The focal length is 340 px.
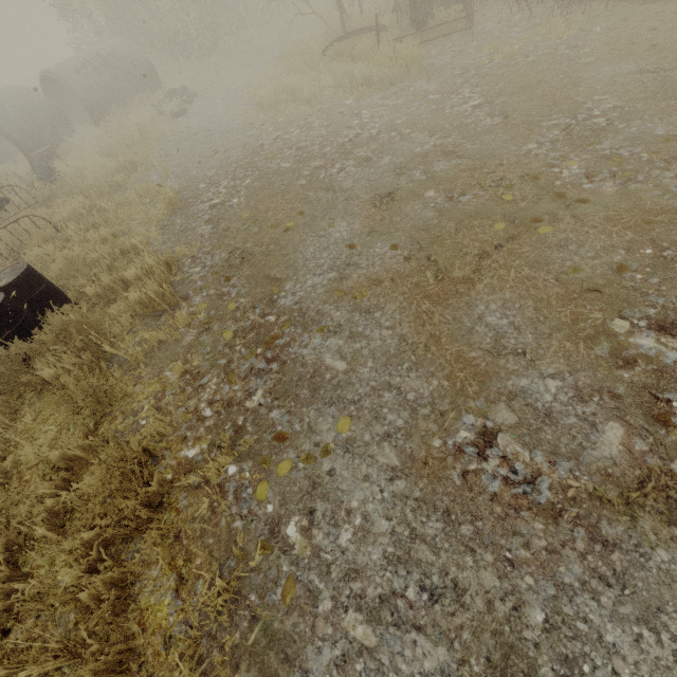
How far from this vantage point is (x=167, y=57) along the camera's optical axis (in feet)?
62.1

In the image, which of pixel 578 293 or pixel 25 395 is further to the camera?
pixel 25 395

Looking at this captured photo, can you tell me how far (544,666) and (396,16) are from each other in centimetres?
1333

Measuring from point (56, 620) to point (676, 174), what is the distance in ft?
22.3

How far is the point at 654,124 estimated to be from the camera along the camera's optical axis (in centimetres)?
420

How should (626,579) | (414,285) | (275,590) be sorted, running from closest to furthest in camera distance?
(626,579), (275,590), (414,285)

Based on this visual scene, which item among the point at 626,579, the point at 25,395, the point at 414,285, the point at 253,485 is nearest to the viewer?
the point at 626,579

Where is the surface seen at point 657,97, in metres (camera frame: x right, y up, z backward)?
(4.29, 3.24, -4.55)

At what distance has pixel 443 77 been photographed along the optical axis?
7.23 metres

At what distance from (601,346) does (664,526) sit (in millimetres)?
1243

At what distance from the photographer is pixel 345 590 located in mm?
2072

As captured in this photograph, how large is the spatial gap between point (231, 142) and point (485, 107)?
5863mm

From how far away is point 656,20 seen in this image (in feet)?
20.2

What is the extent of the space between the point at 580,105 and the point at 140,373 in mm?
7049

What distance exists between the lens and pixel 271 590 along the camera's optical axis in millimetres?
2176

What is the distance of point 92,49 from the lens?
509 inches

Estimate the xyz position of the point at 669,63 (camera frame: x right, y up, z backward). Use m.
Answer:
(4.92, 4.09, -5.04)

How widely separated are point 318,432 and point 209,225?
4491 mm

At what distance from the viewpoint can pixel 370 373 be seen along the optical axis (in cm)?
301

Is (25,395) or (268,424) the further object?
(25,395)

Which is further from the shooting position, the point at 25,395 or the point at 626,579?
the point at 25,395

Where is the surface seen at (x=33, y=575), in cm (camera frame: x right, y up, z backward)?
(-241, -187, -267)

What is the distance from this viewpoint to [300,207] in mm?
5297
